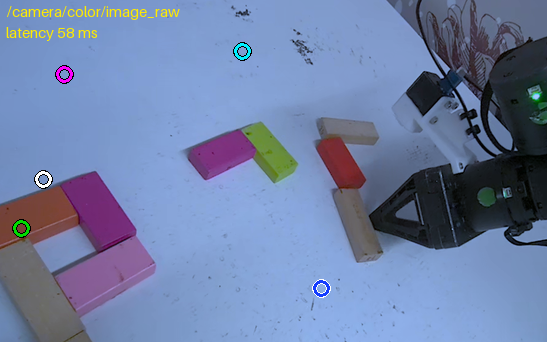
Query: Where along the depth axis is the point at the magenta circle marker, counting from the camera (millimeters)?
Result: 419
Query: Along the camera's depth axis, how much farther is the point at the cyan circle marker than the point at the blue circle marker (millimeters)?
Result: 170
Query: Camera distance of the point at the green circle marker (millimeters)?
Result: 302
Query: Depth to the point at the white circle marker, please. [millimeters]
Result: 346
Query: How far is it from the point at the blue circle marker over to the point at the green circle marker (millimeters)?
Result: 235
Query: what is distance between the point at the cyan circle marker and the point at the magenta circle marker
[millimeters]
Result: 205
